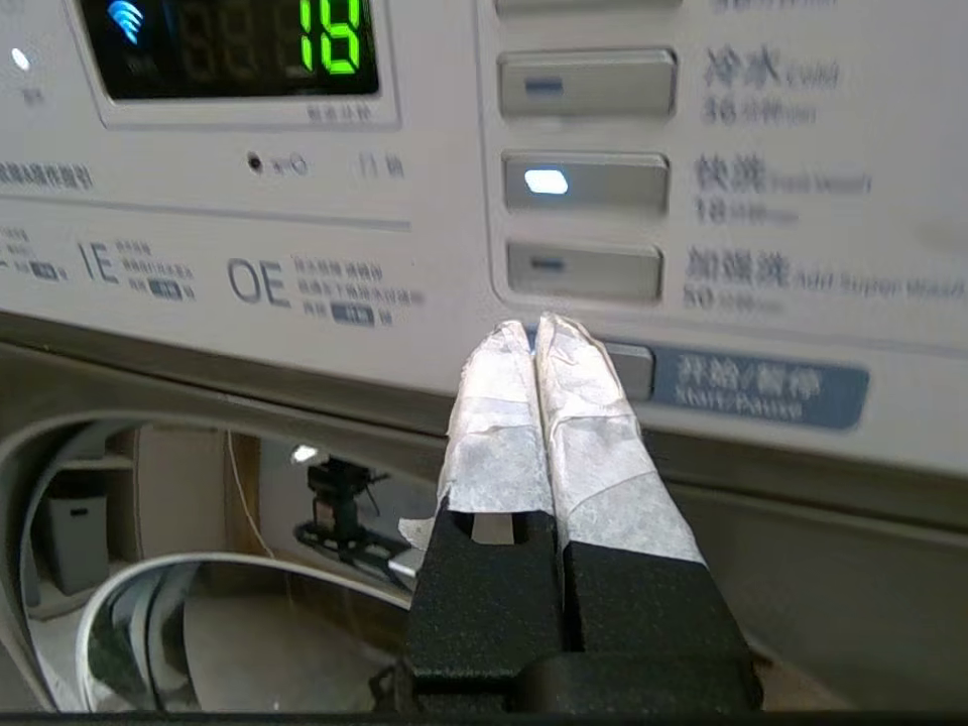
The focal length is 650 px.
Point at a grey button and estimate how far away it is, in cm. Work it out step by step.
Location: (594, 82)
Edge pixels: (500, 83), (674, 82)
Size in pixels = sqrt((674 - 500)^2 + (83 - 82)^2) = 174 px
Real size: about 3.0 cm
Depth = focal length * real size / size in pixels = 650 * 3.0 / 174 = 11.2 cm
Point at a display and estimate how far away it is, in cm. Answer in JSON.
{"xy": [182, 48], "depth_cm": 13.9}
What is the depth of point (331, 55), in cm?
12.7
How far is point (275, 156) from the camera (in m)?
0.14
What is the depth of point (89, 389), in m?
0.21
